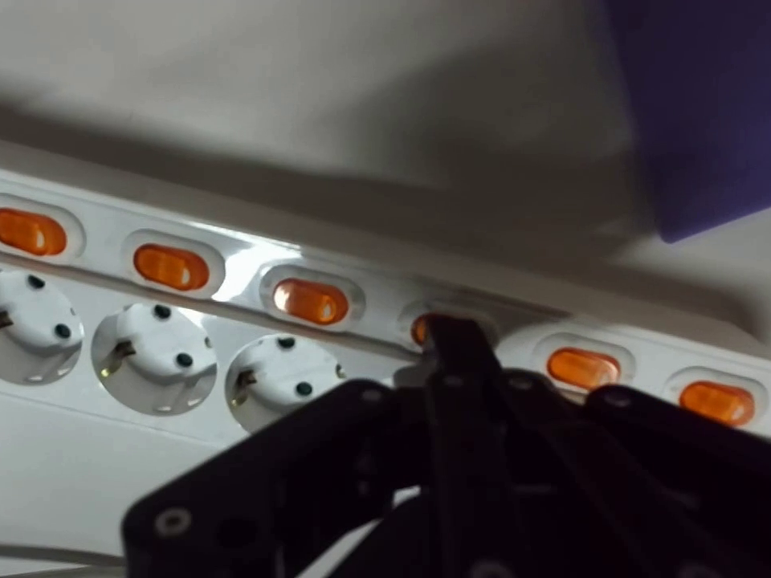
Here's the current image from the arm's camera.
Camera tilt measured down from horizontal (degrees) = 69 degrees
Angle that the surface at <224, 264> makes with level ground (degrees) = 2 degrees
